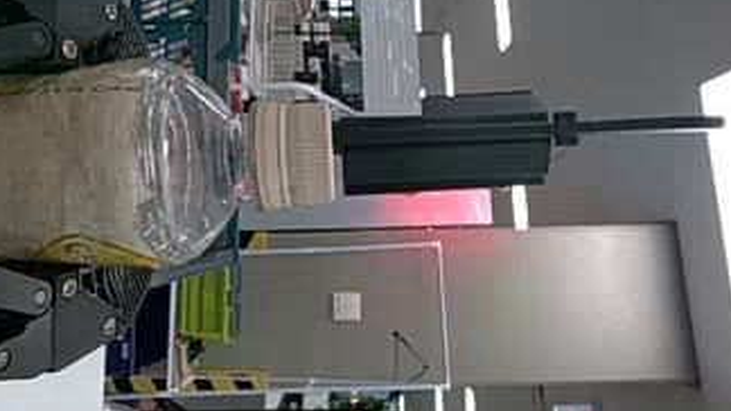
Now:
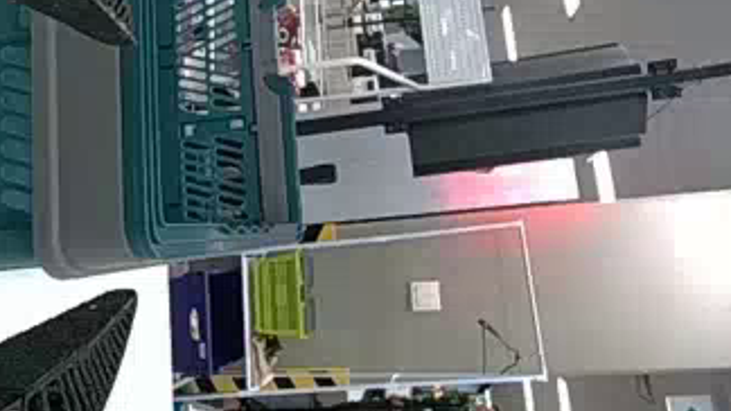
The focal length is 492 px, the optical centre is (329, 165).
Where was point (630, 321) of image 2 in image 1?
[527, 338]
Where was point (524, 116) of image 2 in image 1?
[447, 149]
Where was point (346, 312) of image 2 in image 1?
[270, 318]
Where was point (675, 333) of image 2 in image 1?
[563, 350]
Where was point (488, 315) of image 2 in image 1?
[402, 327]
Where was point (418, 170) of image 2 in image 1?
[348, 189]
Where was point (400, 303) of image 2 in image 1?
[323, 312]
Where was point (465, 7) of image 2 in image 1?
[403, 41]
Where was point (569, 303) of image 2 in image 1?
[476, 319]
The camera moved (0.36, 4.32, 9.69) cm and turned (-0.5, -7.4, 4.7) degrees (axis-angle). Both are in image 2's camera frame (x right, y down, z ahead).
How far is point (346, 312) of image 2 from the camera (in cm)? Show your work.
In image 1: (270, 318)
Lens distortion: small
With the camera's turn undone = (270, 318) rotated by (0.5, 7.4, -4.7) degrees = (346, 314)
Shift in y = 314 - 312 = 2 px, too small to triangulate
Estimated depth ≈ 220.6 cm
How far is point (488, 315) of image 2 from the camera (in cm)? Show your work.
In image 1: (402, 327)
Lens distortion: small
With the camera's turn undone = (402, 327) rotated by (0.5, 7.4, -4.7) degrees = (482, 318)
Shift in x = 482 - 488 = -6 px, too small to triangulate
Estimated depth ≈ 208.8 cm
